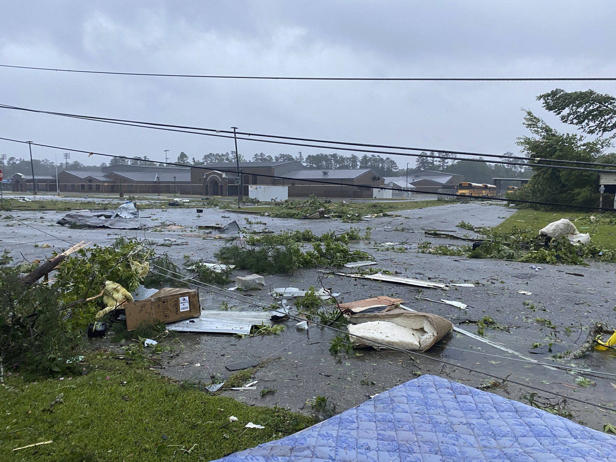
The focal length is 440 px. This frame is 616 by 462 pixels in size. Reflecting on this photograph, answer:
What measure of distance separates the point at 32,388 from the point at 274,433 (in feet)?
7.64

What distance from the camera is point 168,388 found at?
14.4 ft

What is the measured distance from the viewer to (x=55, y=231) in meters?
19.1

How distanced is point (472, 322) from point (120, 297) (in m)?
5.44

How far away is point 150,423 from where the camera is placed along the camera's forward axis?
3662 mm

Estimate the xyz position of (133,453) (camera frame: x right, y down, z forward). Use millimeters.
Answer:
(-1277, 1627, 3238)

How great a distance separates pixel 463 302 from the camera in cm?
830

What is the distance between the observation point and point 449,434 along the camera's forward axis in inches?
110

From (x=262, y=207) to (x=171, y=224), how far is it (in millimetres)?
17333

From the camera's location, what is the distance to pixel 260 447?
2762mm

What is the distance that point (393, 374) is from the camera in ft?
16.3

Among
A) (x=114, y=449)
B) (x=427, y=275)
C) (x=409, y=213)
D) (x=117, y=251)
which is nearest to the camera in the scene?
(x=114, y=449)

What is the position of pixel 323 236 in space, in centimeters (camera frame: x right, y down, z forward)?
(45, 16, 1303)

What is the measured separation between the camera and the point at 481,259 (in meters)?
13.8

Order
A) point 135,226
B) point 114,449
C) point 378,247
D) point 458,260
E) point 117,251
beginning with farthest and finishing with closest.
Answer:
point 135,226 > point 378,247 > point 458,260 > point 117,251 > point 114,449

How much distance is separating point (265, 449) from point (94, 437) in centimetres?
155

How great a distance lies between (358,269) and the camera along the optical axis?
11297 mm

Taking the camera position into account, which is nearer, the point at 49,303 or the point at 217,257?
the point at 49,303

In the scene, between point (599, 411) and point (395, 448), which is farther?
point (599, 411)

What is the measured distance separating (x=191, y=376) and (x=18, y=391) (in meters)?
1.61

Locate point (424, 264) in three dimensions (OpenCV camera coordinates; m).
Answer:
(3.29, 0.95, 12.51)

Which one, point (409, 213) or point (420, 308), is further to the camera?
point (409, 213)

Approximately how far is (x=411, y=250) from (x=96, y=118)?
10707 mm
